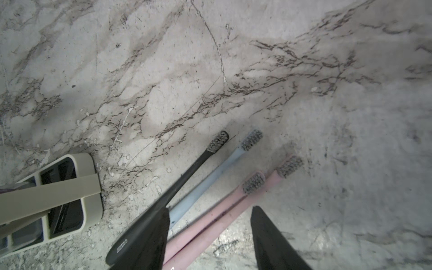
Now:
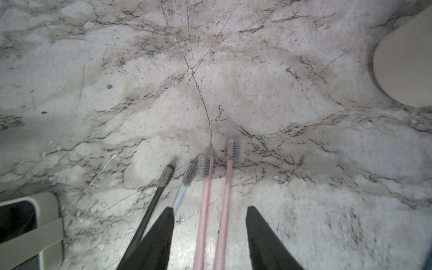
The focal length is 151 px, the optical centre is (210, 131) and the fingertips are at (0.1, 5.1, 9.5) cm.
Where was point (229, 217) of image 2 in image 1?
[257, 150]
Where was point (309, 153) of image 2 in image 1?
[364, 43]
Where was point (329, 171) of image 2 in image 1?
[403, 61]
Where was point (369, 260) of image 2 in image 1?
out of view
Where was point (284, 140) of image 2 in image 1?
[320, 38]
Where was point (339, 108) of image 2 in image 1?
out of view
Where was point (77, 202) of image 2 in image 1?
[107, 158]
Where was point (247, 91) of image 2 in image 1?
out of view
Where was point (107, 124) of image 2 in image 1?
[121, 81]
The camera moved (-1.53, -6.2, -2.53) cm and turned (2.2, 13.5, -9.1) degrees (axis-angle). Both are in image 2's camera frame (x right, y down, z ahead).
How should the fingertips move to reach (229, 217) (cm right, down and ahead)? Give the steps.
Match in image 1: (257, 150)
Lens distortion: small, but non-square pixels can throw off triangulation
Depth ≈ 16.1 cm
Right of the camera ≈ 2.1 cm
Down from the camera ≈ 8.6 cm
Offset = (right, down, depth) - fingertips = (2.1, 8.6, 16.1) - (0.1, 5.1, 9.5) = (2.0, 3.5, 6.6) cm
Between the fingers? no
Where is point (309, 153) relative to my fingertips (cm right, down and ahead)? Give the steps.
Match in image 1: (364, 43)
Lens distortion: small, but non-square pixels can throw off triangulation
Depth ≈ 16.7 cm
Right of the camera = (x - centre x) × depth / focal length = (309 - 210) × 16.7 / 151 = 10.9 cm
Down from the camera = (y - centre y) × depth / focal length = (153 - 131) × 16.7 / 151 = 2.4 cm
Offset = (right, down, depth) - fingertips = (10.9, 2.4, 16.7) - (0.1, 5.1, 9.5) = (10.8, -2.7, 7.2) cm
Between the fingers? no
